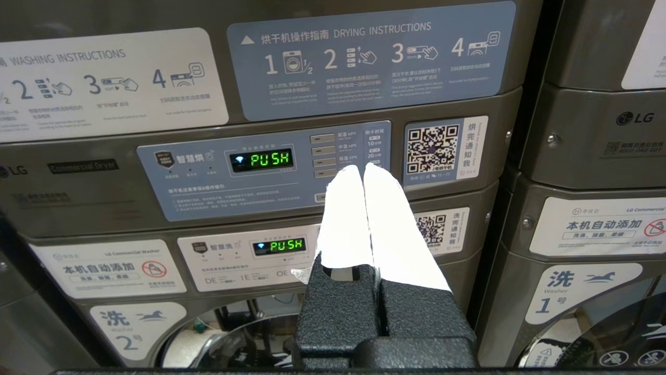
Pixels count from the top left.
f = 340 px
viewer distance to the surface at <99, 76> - 12.8 in.
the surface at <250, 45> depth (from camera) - 12.7 in.
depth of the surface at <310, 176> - 16.0 in.
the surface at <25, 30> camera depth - 11.9 in.
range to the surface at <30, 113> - 13.5 in.
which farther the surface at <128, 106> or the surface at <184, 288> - The surface at <184, 288>.
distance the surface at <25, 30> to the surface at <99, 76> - 2.5 in.
